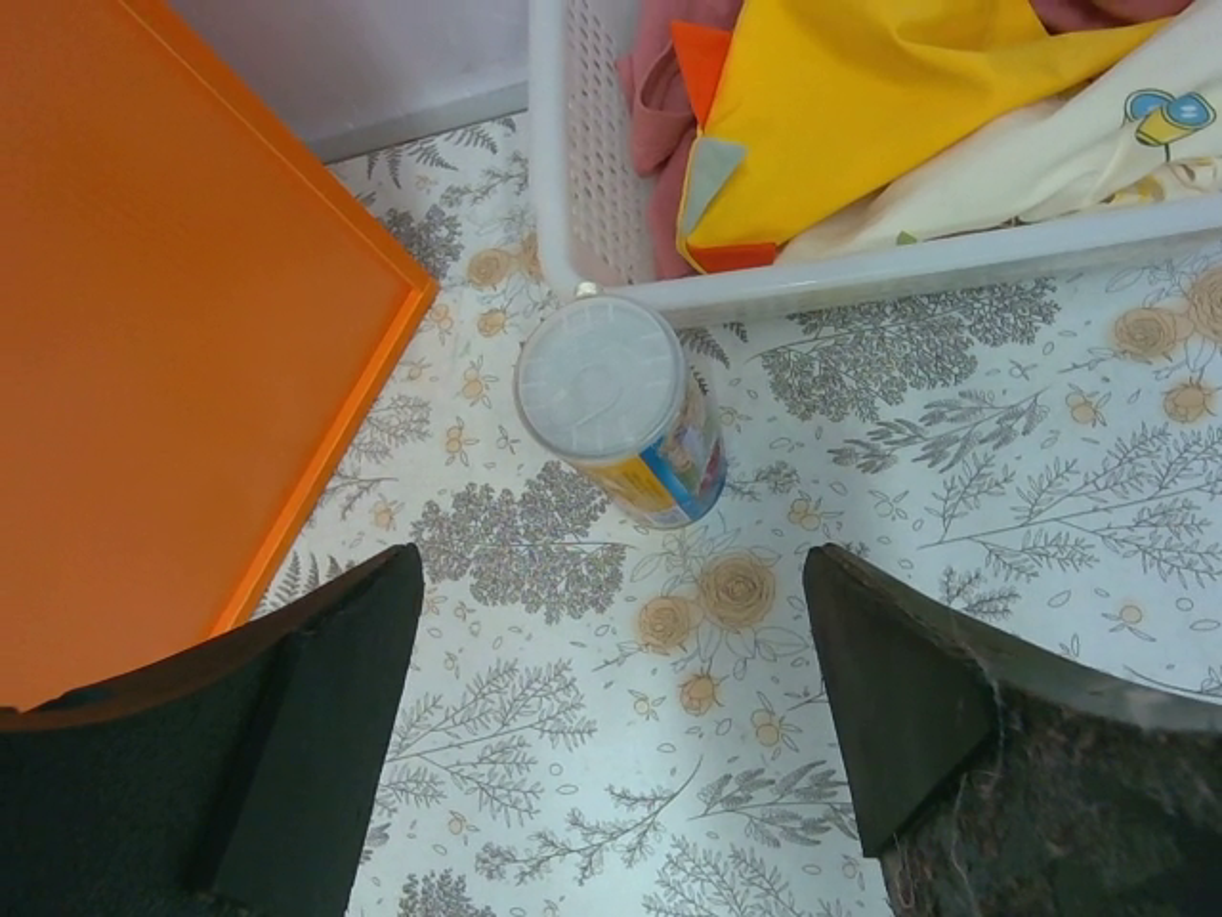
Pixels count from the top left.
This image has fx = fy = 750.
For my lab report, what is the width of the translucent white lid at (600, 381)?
2.5 in

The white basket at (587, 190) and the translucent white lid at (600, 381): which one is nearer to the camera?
the translucent white lid

